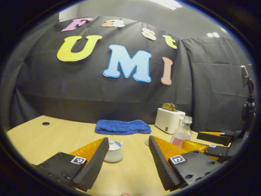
From the wooden table seen at (62, 136), how far is the small white teapot seen at (114, 154), in millimetres?
Answer: 308mm
From the round coaster seen at (146, 142), how far is the bottle seen at (183, 133), in millimetres?
Answer: 254mm
From point (164, 78), how far is point (117, 109), in millimetres?
Answer: 532mm
